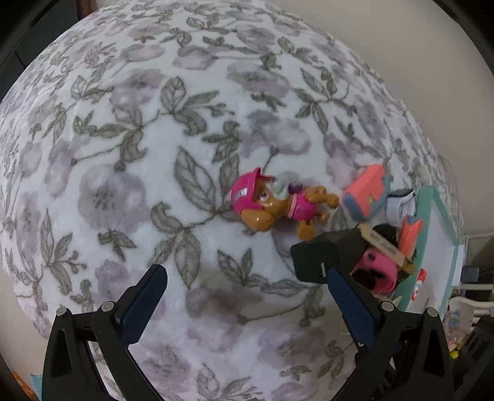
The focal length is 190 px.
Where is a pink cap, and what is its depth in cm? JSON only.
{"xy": [242, 190], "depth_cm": 12.4}
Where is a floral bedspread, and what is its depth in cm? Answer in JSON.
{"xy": [131, 128], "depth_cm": 13.9}
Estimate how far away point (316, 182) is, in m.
0.17
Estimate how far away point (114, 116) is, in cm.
13.6
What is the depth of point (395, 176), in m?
0.20
